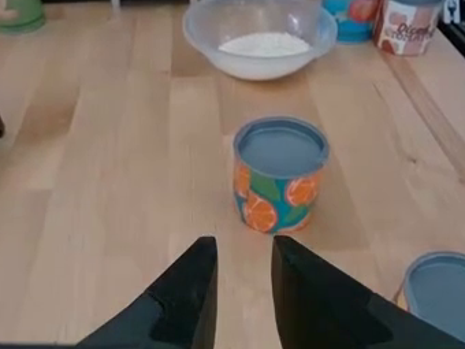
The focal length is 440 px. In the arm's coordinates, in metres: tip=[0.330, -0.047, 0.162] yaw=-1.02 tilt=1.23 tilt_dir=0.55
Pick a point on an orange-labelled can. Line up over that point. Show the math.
Orange-labelled can: at (279, 171)
Where the gripper would land: below the picture
Gap right in the picture ~ 0.041 m
Gap up in the picture ~ 0.155 m
Picture right, in the arm's axes = (cos(yaw), sin(yaw)) = (cos(-1.02), sin(-1.02)) = (0.523, -0.852)
Picture up, in the arm's axes = (-sin(yaw), cos(yaw)) = (0.852, 0.523)
Move = gap right * picture right + gap up * picture up = 0.041 * (0.523, -0.852) + 0.155 * (0.852, 0.523) = (0.154, 0.046) m
Goal = tip + move = (0.330, -0.047) + (0.154, 0.046) = (0.484, -0.001) m
Length of the move = sqrt(0.154**2 + 0.046**2) = 0.161 m
Lined up before the move (within 0.02 m)? 0.161 >= 0.02, so no
